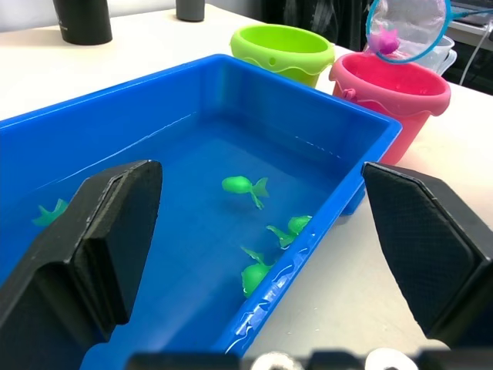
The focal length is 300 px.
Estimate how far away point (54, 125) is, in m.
0.210
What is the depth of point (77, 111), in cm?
21.9
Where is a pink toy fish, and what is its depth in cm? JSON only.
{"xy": [384, 42], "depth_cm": 32.4}
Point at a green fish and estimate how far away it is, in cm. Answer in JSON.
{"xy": [236, 184], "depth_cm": 25.0}
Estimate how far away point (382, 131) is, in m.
0.263
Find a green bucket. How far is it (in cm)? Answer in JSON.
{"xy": [310, 58], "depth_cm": 31.8}
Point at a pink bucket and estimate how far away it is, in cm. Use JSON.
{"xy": [401, 100], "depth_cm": 26.6}
